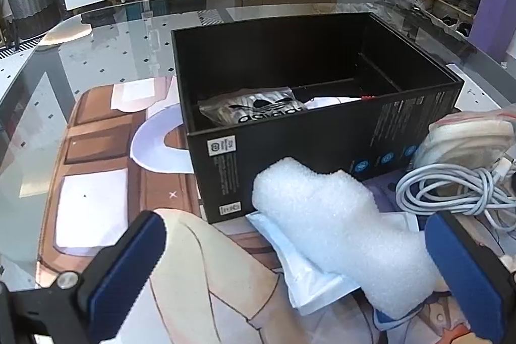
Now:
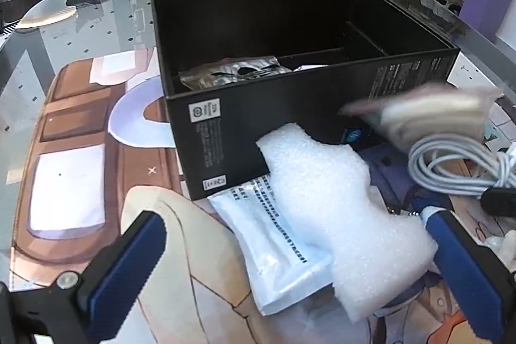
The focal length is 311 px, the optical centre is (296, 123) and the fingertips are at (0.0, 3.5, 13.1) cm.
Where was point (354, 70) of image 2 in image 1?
[362, 107]
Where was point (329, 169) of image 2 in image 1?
[335, 199]
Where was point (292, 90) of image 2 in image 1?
[304, 126]
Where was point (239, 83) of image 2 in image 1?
[254, 120]
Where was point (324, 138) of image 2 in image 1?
[334, 166]
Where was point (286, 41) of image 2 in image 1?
[301, 72]
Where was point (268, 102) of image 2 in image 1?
[280, 136]
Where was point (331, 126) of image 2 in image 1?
[340, 156]
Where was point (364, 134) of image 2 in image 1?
[371, 164]
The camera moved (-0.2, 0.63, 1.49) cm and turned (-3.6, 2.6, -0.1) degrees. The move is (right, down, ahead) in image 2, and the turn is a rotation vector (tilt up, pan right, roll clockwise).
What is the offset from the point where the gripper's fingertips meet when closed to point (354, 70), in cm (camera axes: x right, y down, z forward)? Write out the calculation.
Same point in image 1: (362, 107)
Lens distortion: small
Without the rotation = (362, 107) rotated by (3.6, -2.6, 0.1) degrees = (348, 88)
Shift in y = 88 - 70 = 18 px
Pixels from centre = 88 - 123 = -35 px
Depth = (focal length * move down - pixels from centre * move ahead) / shift = (311 * 0.63 - (-35) * 1.49) / 18 = (195.93 - (-52.15)) / 18 = 248.08 / 18 = 13.8 cm
Right of the camera = (x - centre x) * depth / focal length = (354 - 296) * 13.8 / 311 = 2.6 cm
Down from the camera = (y - centre y) * depth / focal length = (70 - 123) * 13.8 / 311 = -2.4 cm
Offset = (right, down, depth) - fingertips = (2.6, -2.4, 13.8) - (0.0, 3.5, 13.1) = (2.6, -5.9, 0.7) cm
Between the fingers? no
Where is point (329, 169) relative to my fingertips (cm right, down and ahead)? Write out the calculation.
Same point in image 1: (335, 199)
Lens distortion: small
Without the rotation = (335, 199) rotated by (3.6, -2.6, 0.1) degrees = (320, 178)
Shift in x = 320 - 329 = -9 px, too small to triangulate
Estimated depth: about 12.8 cm
Right of the camera = (x - centre x) * depth / focal length = (329 - 296) * 12.8 / 311 = 1.4 cm
Down from the camera = (y - centre y) * depth / focal length = (169 - 123) * 12.8 / 311 = 1.9 cm
Offset = (right, down, depth) - fingertips = (1.4, 1.9, 12.8) - (0.0, 3.5, 13.1) = (1.4, -1.6, -0.3) cm
Between the fingers? maybe
